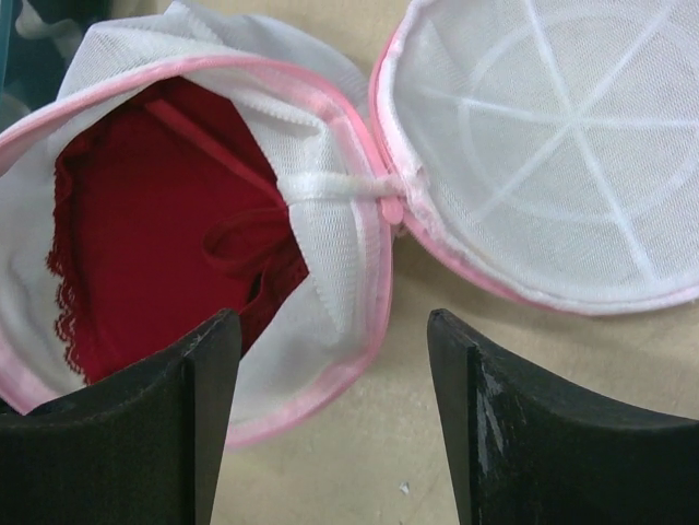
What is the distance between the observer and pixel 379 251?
165mm

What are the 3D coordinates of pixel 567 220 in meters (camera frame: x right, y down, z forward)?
(0.089, -0.017, 0.195)

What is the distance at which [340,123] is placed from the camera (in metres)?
0.166

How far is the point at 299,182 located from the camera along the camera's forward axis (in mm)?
159

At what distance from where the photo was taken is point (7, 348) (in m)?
0.185

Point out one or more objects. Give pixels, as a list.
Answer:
- white mesh laundry bag (326, 305)
- red lace bra (162, 230)

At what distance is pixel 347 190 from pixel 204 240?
6.7 cm

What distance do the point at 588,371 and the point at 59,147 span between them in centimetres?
22.0

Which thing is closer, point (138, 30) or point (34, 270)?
point (138, 30)

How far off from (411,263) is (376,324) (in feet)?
0.223

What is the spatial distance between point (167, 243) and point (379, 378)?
0.119 m

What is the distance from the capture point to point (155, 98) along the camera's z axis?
0.181m

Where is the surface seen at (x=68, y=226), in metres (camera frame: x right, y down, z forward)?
(-0.117, -0.015, 0.193)

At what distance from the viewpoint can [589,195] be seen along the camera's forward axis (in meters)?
0.192

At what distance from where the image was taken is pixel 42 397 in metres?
0.188

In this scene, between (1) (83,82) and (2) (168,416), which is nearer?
(2) (168,416)

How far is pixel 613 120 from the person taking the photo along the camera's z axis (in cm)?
18.9

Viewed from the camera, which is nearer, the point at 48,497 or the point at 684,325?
the point at 48,497
